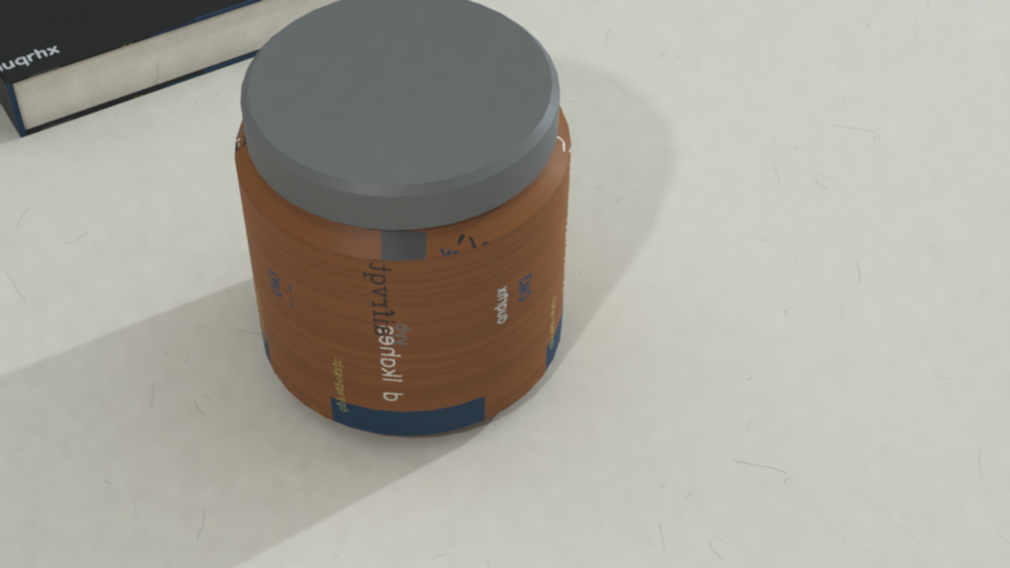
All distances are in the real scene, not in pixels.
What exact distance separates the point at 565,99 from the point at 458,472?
6.41 inches

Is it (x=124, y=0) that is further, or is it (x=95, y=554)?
(x=124, y=0)

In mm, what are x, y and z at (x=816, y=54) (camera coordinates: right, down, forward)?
(111, -82, 560)

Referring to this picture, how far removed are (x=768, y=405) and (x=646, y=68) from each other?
6.08 inches

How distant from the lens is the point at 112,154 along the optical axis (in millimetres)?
520

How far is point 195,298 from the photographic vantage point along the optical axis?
1.559 ft

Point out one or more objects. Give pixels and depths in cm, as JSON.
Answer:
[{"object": "jar", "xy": [405, 211], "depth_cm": 37.5}]

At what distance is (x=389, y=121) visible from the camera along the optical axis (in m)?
0.39

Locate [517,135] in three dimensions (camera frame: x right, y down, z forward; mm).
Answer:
(3, -36, 384)

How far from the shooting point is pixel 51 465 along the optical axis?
0.43m

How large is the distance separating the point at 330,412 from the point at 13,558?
0.09 meters

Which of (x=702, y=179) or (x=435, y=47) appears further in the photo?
(x=702, y=179)

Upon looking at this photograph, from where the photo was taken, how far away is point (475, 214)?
1.255 feet

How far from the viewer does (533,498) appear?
1.395 ft

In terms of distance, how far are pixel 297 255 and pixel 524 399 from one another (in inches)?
3.54

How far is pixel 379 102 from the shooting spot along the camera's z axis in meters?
0.39

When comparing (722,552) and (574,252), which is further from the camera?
(574,252)

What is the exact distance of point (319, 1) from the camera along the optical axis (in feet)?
1.83
